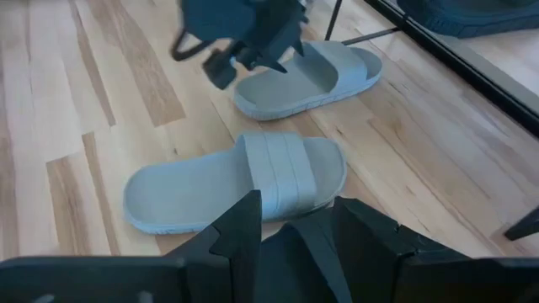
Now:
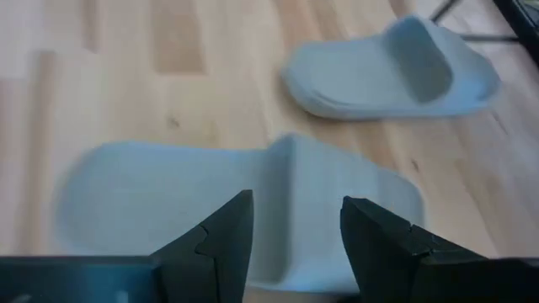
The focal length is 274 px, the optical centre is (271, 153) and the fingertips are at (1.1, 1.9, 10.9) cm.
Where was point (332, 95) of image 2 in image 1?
[267, 106]
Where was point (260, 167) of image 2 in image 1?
[231, 158]
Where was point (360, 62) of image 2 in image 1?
[282, 79]
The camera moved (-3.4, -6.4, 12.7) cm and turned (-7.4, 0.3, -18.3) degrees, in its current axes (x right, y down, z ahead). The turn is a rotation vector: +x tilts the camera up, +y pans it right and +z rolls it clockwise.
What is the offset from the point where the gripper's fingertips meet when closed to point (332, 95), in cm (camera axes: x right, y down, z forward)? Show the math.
Match in image 1: (267, 106)
Lens distortion: small
Corrected for the turn = (267, 106) rotated by (7.4, -0.3, 18.3) degrees = (287, 70)
Parallax in x = 287 - 332 = -45 px
Pixels from centre = 287 - 271 = 16 px
Depth = (focal length * move right - pixels from centre * move ahead) / parallax = (274 * (-3.4) - 16 * 12.7) / (-45) = (-931.6 - 203.2) / (-45) = -1134.8 / (-45) = 25.2 cm
Right of the camera = (x - centre x) * depth / focal length = (332 - 271) * 25.2 / 274 = 5.6 cm
Down from the camera = (y - centre y) * depth / focal length = (95 - 153) * 25.2 / 274 = -5.3 cm
From the fingertips = (right, down, depth) - fingertips = (5.6, -5.3, 25.2) - (1.1, 1.9, 10.9) = (4.5, -7.2, 14.3) cm
Between the fingers? no
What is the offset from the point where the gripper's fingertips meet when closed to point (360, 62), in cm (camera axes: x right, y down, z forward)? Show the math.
Match in image 1: (282, 79)
Lens distortion: small
Corrected for the turn = (282, 79) rotated by (7.4, -0.3, 18.3) degrees = (310, 48)
Parallax in x = 310 - 360 = -50 px
Pixels from centre = 310 - 271 = 39 px
Depth = (focal length * move right - pixels from centre * move ahead) / parallax = (274 * (-3.4) - 39 * 12.7) / (-50) = (-931.6 - 495.3) / (-50) = -1426.9 / (-50) = 28.5 cm
Right of the camera ≈ 9.5 cm
Down from the camera ≈ -9.6 cm
From the fingertips = (right, down, depth) - fingertips = (9.5, -9.6, 28.5) - (1.1, 1.9, 10.9) = (8.4, -11.5, 17.6) cm
Between the fingers? no
